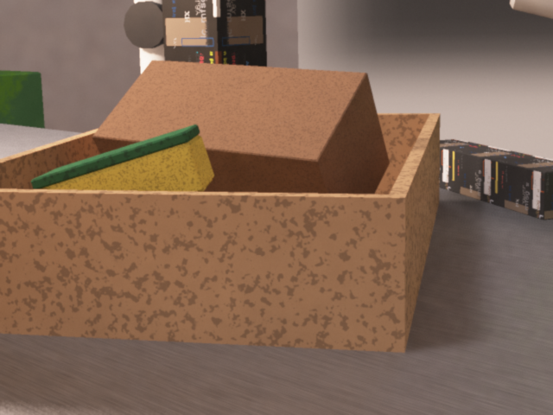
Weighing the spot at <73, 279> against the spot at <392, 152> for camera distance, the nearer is the spot at <73, 279>.
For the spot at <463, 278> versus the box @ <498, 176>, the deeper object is the box @ <498, 176>.
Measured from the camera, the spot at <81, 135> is 719 millimetres away.
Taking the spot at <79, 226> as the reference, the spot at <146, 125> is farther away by 181 millimetres.
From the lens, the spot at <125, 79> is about 4821 millimetres away.
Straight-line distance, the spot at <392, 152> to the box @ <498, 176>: 89 millimetres.
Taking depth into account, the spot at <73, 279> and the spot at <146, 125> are 198 millimetres apart.
